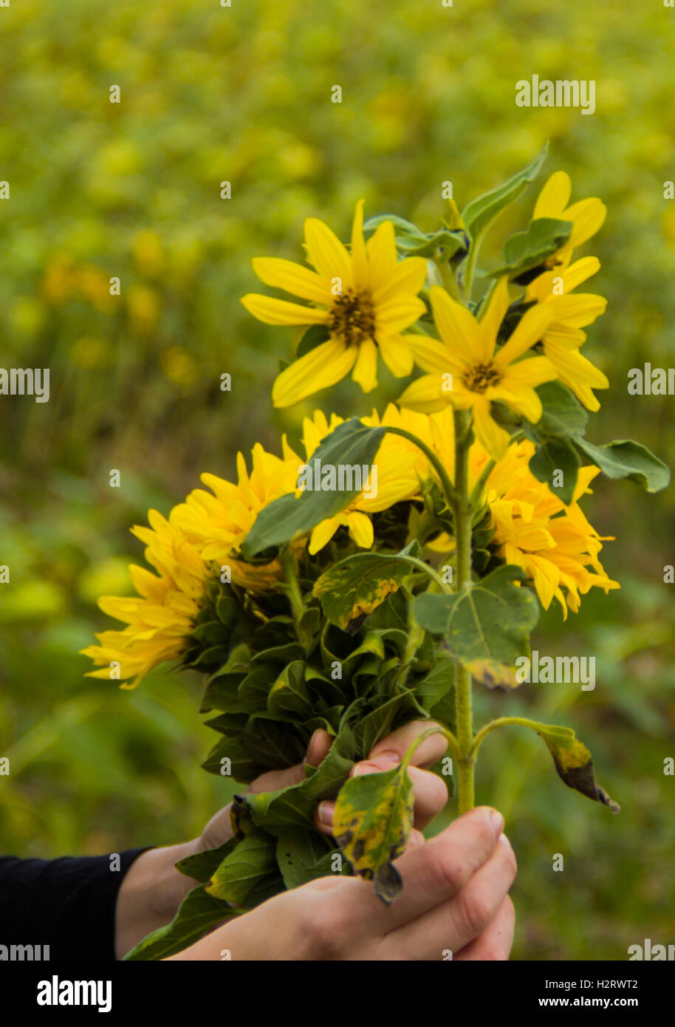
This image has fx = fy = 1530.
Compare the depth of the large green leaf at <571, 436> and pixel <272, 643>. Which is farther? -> pixel <272, 643>
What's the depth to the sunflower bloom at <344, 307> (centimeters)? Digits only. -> 73.0
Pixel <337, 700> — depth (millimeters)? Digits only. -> 823
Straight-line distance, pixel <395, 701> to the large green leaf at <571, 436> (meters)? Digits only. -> 0.181
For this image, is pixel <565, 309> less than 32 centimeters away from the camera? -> No
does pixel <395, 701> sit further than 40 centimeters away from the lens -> Yes
